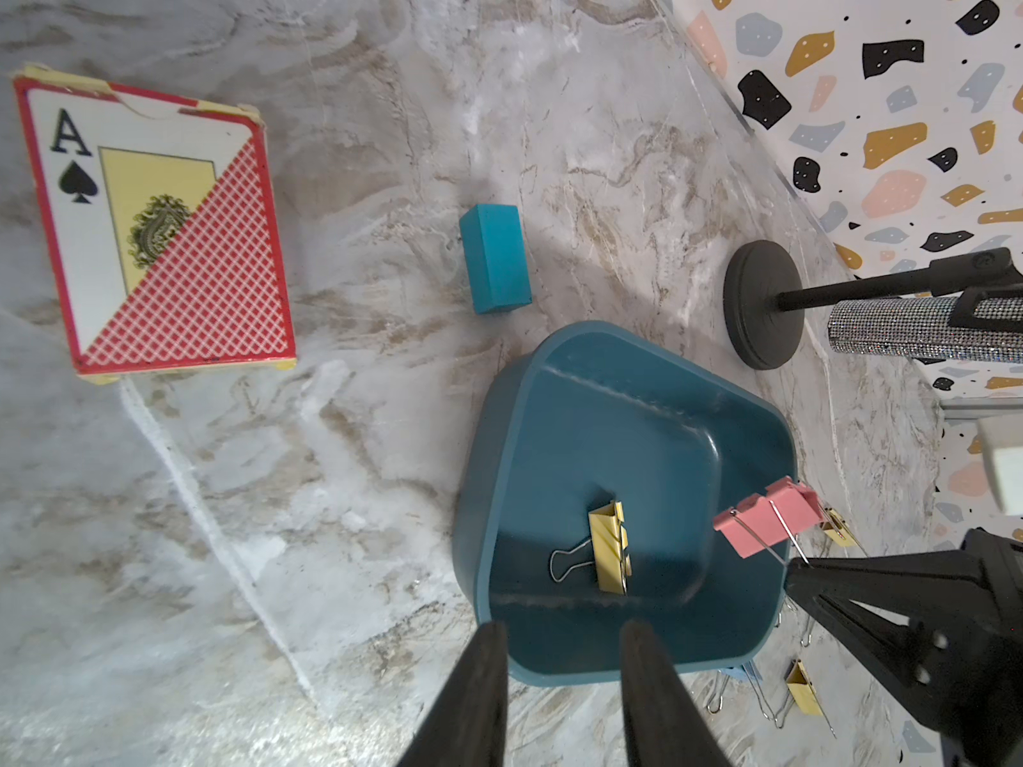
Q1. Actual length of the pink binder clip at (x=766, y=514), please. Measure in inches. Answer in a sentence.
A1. Physically, the pink binder clip at (x=766, y=514) is about 1.8 inches in length.

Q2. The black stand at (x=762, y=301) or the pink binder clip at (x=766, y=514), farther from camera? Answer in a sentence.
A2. Of the two, the black stand at (x=762, y=301) and the pink binder clip at (x=766, y=514), the farther is the black stand.

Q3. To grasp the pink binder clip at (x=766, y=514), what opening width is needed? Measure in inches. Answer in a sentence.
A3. Side to side, the width of the pink binder clip at (x=766, y=514) is about 1.0 inches.

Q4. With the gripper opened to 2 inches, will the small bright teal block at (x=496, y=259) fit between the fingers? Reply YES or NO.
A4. YES

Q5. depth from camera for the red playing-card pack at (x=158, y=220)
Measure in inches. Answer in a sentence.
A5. The camera depth at the red playing-card pack at (x=158, y=220) is 6.1 inches.

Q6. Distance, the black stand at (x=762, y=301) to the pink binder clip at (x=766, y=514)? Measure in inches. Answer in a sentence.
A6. The straight-line distance between the black stand at (x=762, y=301) and the pink binder clip at (x=766, y=514) is 9.3 inches.

